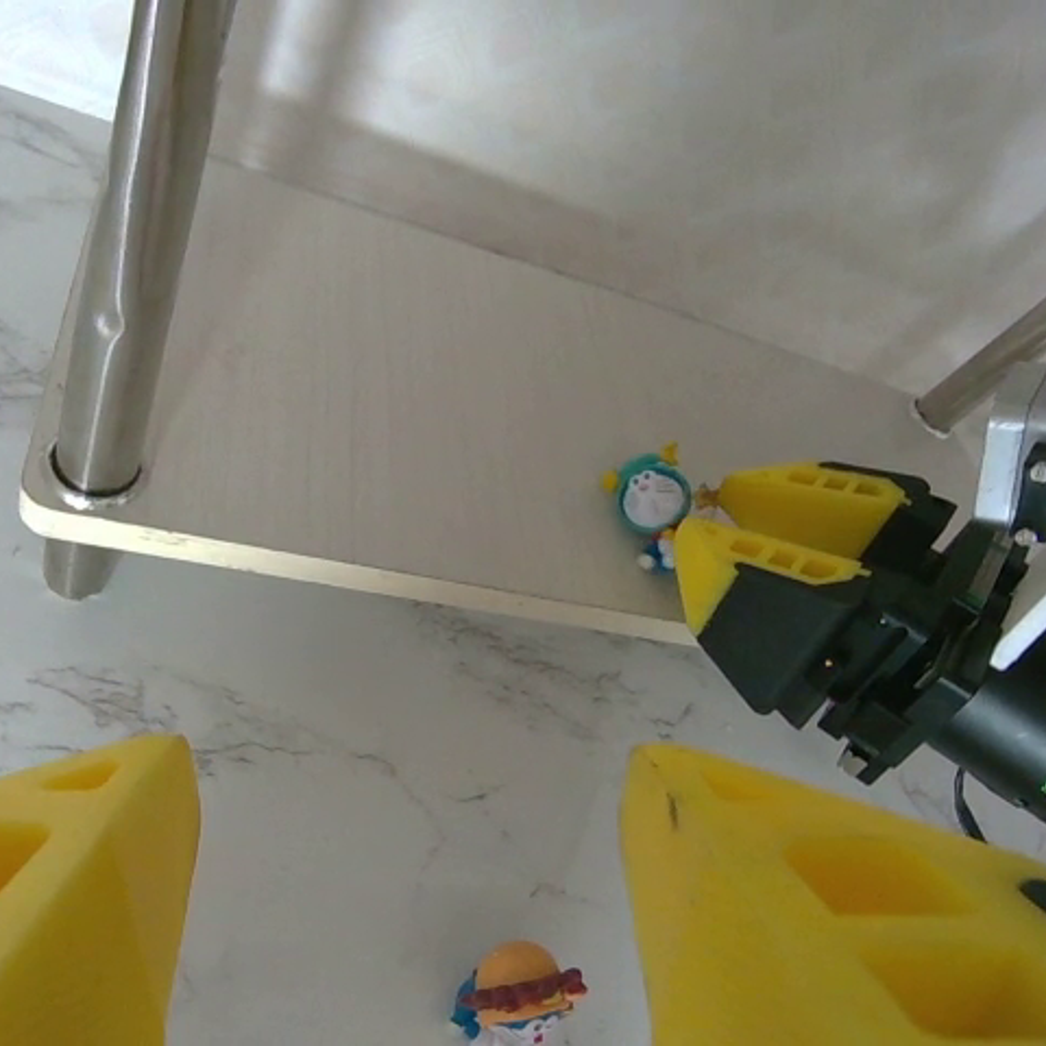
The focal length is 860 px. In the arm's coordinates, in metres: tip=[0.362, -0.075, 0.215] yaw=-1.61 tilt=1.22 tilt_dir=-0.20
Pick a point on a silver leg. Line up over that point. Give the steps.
Silver leg: pixel (127, 286)
Going straight down, the gripper lands at: (131, 1026)
Gap right in the picture ≈ -0.051 m
Gap up in the picture ≈ 0.130 m
Picture right, in the arm's axes = (cos(yaw), sin(yaw)) = (cos(-1.61), sin(-1.61)) = (-0.039, -0.999)
Picture up, in the arm's axes = (-sin(yaw), cos(yaw)) = (0.999, -0.039)
Move = gap right × picture right + gap up × picture up = -0.051 × (-0.039, -0.999) + 0.130 × (0.999, -0.039) = (0.132, 0.046) m
New position = tip + move = (0.362, -0.075) + (0.132, 0.046) = (0.494, -0.029) m
Distance to move = √(0.132² + 0.046²) = 0.140 m
Lined up to begin with (within 0.02 m)? 0.140 ≥ 0.02, so no
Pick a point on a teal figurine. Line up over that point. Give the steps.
Teal figurine: pixel (648, 497)
Going straight down, the gripper lands at: (131, 1026)
Gap right in the picture ≈ 0.146 m
Gap up in the picture ≈ 0.178 m
Picture right, in the arm's axes = (cos(yaw), sin(yaw)) = (cos(-1.61), sin(-1.61)) = (-0.039, -0.999)
Picture up, in the arm's axes = (-sin(yaw), cos(yaw)) = (0.999, -0.039)
Move = gap right × picture right + gap up × picture up = 0.146 × (-0.039, -0.999) + 0.178 × (0.999, -0.039) = (0.172, -0.153) m
New position = tip + move = (0.362, -0.075) + (0.172, -0.153) = (0.534, -0.228) m
Distance to move = √(0.172² + (-0.153)²) = 0.230 m
Lined up to begin with (within 0.02 m)? 0.230 ≥ 0.02, so no
